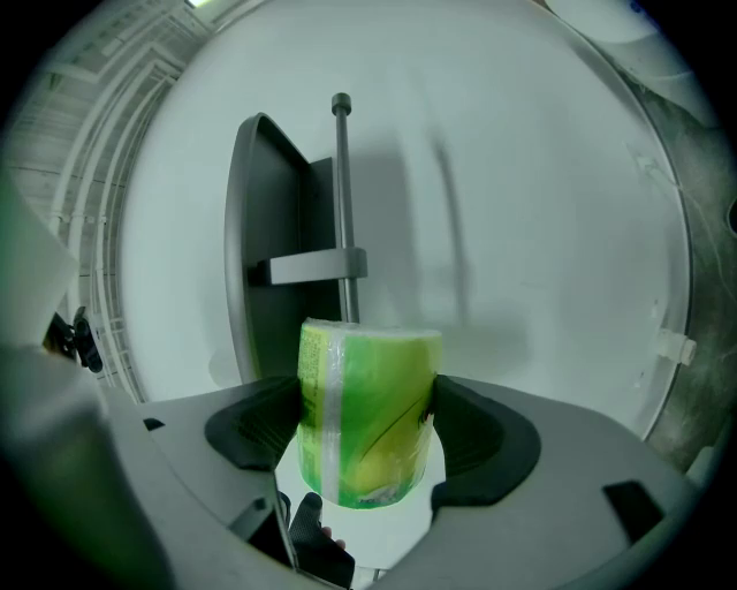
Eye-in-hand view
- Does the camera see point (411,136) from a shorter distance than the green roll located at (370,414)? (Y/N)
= N.
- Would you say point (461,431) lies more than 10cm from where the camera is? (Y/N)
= N.
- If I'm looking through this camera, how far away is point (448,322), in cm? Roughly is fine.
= 17
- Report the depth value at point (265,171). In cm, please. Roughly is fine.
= 10
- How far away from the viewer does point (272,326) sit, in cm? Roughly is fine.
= 12
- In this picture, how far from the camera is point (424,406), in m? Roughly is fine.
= 0.07
